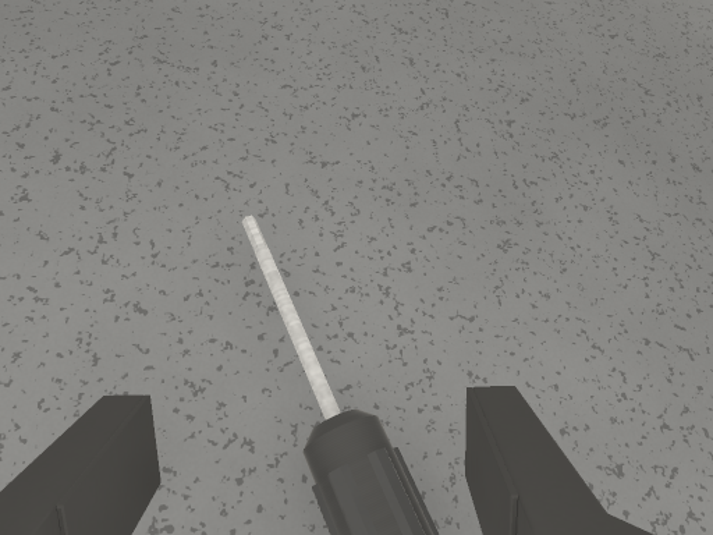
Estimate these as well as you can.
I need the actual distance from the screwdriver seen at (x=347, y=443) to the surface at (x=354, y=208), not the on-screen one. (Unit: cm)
Looks like 7.4cm.
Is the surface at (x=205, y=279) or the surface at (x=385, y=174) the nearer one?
The surface at (x=205, y=279) is in front.
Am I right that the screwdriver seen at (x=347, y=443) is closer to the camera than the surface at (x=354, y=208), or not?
yes
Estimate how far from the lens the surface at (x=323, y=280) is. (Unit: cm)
Maybe 15.0cm.
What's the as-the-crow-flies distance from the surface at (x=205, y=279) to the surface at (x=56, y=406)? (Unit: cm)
Roughly 4.3cm.
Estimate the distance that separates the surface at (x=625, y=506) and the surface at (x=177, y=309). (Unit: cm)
About 11.4cm apart.
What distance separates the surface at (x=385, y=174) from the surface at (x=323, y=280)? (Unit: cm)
~4.2cm
